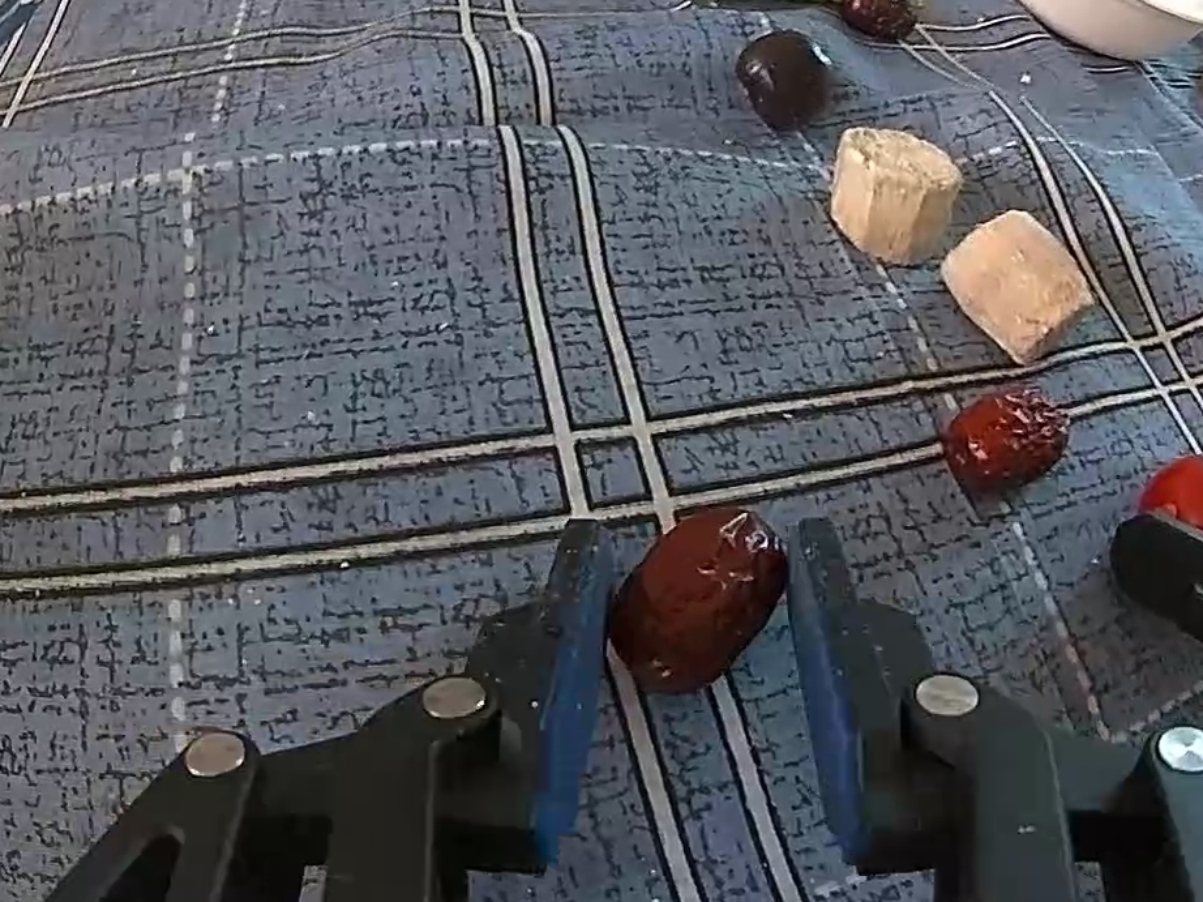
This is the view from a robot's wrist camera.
Would the date go between two walls 0.9 centimeters apart? Reply YES or NO.
NO
Let me know the depth of the date.
11.3 centimeters
